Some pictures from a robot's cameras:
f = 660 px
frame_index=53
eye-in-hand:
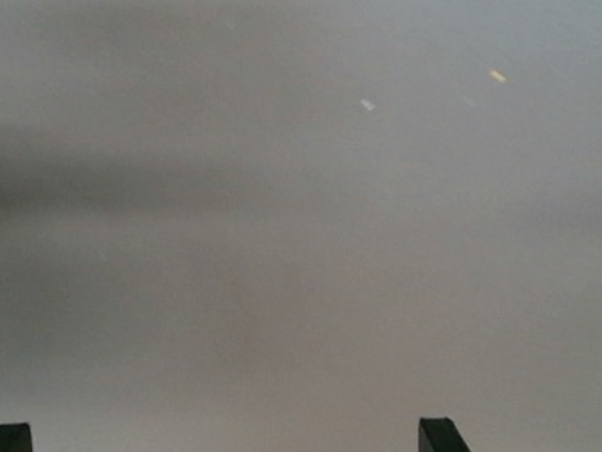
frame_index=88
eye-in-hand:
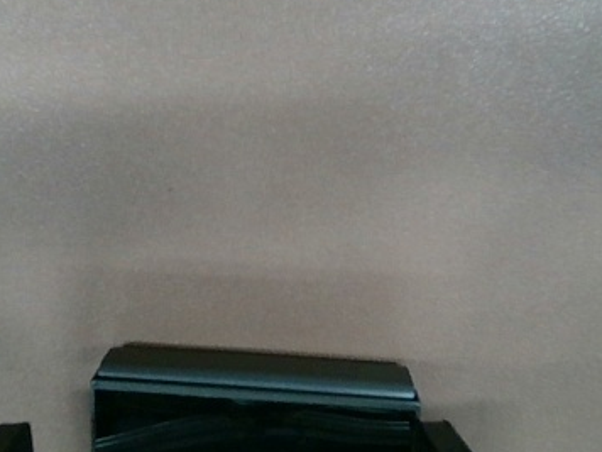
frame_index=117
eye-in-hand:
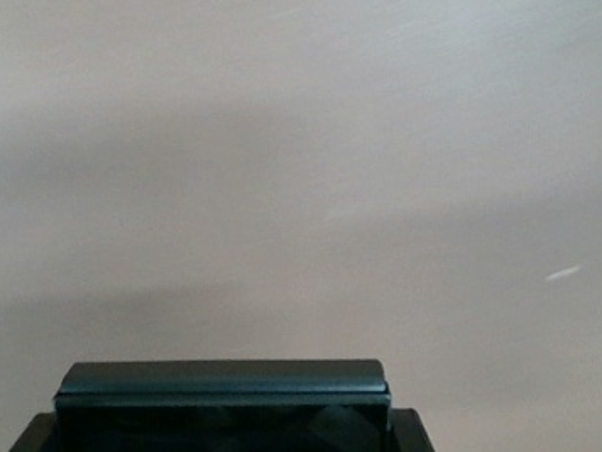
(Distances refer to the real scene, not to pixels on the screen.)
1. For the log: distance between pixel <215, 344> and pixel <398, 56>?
14 cm
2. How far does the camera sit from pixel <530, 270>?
28 cm
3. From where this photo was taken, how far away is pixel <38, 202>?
26 cm
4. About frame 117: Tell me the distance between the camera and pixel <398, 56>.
26 cm
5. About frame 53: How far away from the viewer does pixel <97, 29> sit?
39 cm
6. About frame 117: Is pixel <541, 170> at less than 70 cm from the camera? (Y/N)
Y
